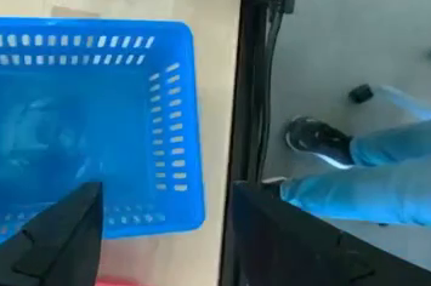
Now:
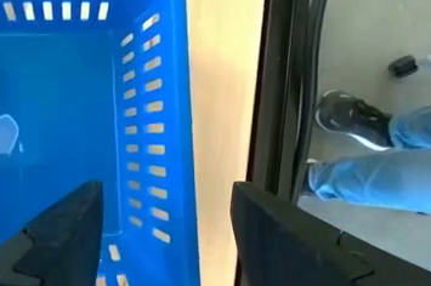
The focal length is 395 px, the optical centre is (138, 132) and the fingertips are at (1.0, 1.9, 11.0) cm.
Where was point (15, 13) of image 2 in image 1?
[87, 61]
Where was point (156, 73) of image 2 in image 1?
[176, 96]
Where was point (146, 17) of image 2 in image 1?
[169, 64]
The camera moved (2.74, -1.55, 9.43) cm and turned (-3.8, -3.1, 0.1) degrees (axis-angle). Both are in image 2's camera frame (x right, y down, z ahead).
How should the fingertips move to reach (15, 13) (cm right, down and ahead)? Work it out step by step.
In image 1: (87, 61)
Lens distortion: small
Without the rotation = (87, 61) rotated by (3.8, 3.1, -0.1) degrees = (108, 34)
Parallax in x = 108 - 15 = 93 px
Pixels from centre = 108 - 138 = -30 px
Depth = (focal length * move right - pixels from centre * move ahead) / parallax = (395 * 2.74 - (-30) * 9.43) / 93 = (1082.3 - (-282.9)) / 93 = 1365.2 / 93 = 14.7 cm
Right of the camera = (x - centre x) * depth / focal length = (15 - 138) * 14.7 / 395 = -4.6 cm
Down from the camera = (y - centre y) * depth / focal length = (13 - 132) * 14.7 / 395 = -4.4 cm
From the fingertips = (right, down, depth) - fingertips = (-4.6, -4.4, 14.7) - (1.0, 1.9, 11.0) = (-5.6, -6.3, 3.7) cm
Is that point where the fingertips would close? no
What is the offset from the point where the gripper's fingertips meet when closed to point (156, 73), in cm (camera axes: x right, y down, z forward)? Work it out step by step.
In image 1: (176, 96)
Lens distortion: small
Without the rotation = (176, 96) rotated by (3.8, 3.1, -0.1) degrees = (198, 69)
Parallax in x = 198 - 156 = 42 px
Pixels from centre = 198 - 138 = 60 px
Depth = (focal length * move right - pixels from centre * move ahead) / parallax = (395 * 2.74 - 60 * 9.43) / 42 = (1082.3 - 565.8) / 42 = 516.5 / 42 = 12.3 cm
Right of the camera = (x - centre x) * depth / focal length = (156 - 138) * 12.3 / 395 = 0.6 cm
Down from the camera = (y - centre y) * depth / focal length = (73 - 132) * 12.3 / 395 = -1.8 cm
From the fingertips = (right, down, depth) - fingertips = (0.6, -1.8, 12.3) - (1.0, 1.9, 11.0) = (-0.4, -3.7, 1.3) cm
Is that point where the fingertips would close? no
